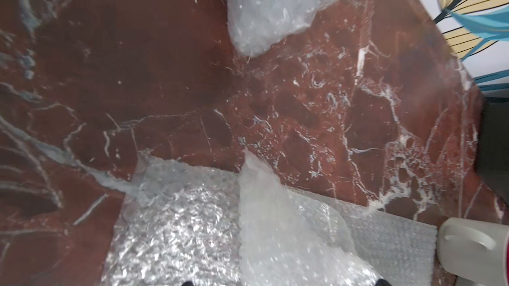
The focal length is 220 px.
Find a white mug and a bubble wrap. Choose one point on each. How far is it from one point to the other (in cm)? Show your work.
White mug: pixel (480, 249), depth: about 30.3 cm
Bubble wrap: pixel (175, 243), depth: about 15.8 cm
Gap in the image plane: about 35.0 cm
Depth gap = 30.3 - 15.8 = 14.5 cm
Distance = sqrt(gap in the image plane^2 + depth gap^2) = sqrt(35.0^2 + 14.5^2) = 37.9 cm
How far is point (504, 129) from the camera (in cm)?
41.6
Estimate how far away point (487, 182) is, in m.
0.451
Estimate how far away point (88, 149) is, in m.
0.134
